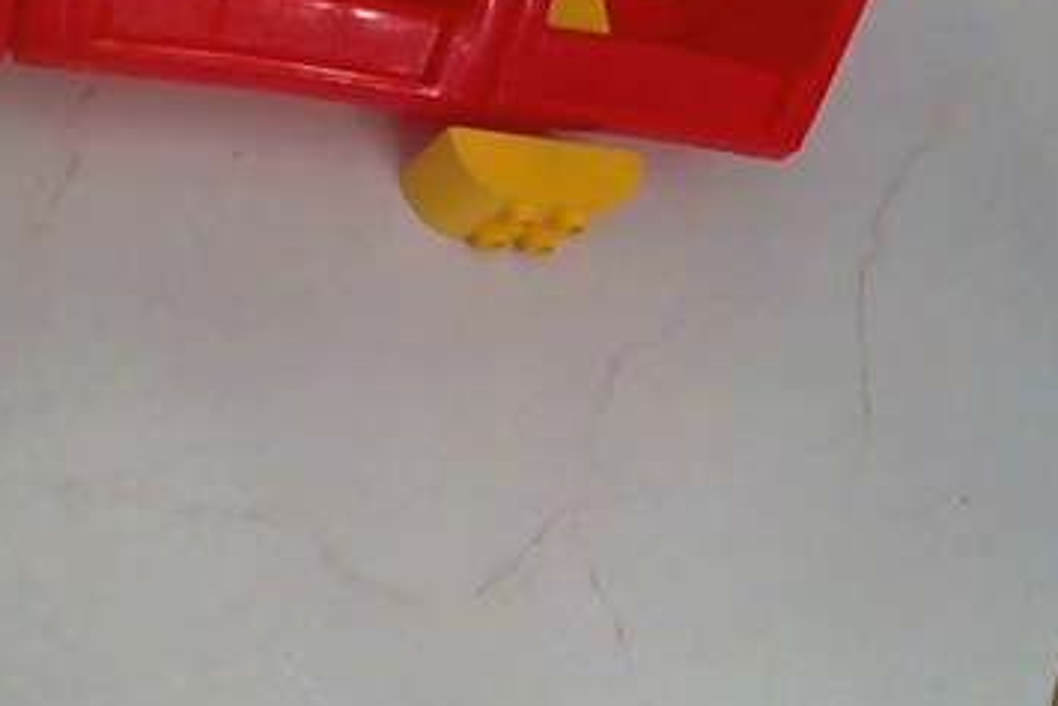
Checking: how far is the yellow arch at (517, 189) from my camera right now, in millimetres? 316 mm.
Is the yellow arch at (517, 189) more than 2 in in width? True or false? False.
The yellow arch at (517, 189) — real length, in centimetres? 6.2 cm.
